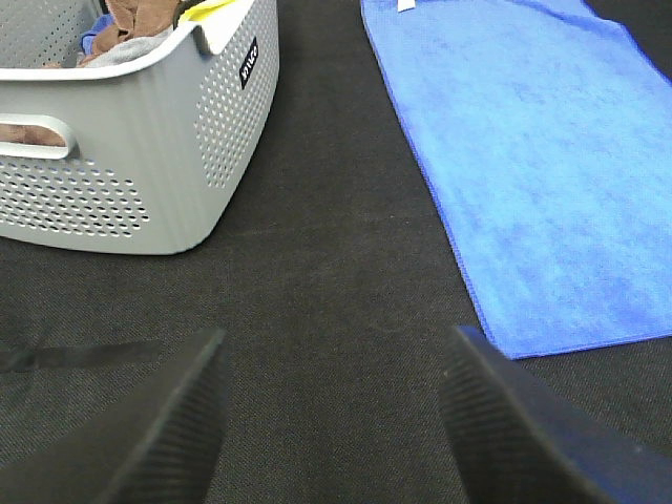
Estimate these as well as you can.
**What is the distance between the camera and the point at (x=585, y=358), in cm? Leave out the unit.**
39.1

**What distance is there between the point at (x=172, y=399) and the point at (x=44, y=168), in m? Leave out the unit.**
0.346

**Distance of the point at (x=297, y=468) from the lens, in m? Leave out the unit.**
0.336

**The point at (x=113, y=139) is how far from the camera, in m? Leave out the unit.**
0.347

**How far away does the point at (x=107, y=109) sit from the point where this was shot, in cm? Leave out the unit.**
32.9

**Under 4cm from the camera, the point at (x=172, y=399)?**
no

